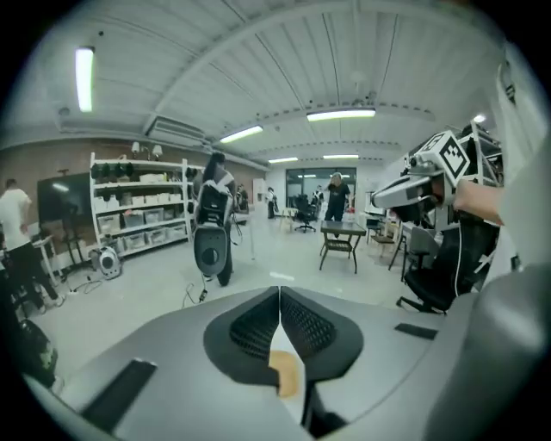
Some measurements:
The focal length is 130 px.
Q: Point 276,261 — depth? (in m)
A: About 2.31 meters.
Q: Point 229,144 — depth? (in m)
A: About 4.13 meters.
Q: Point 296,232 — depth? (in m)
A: About 4.06 meters.
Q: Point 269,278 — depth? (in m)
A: About 1.79 meters.
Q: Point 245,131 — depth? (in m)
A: About 2.62 meters.
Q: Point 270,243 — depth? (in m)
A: About 3.18 meters.
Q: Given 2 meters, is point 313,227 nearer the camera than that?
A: No.
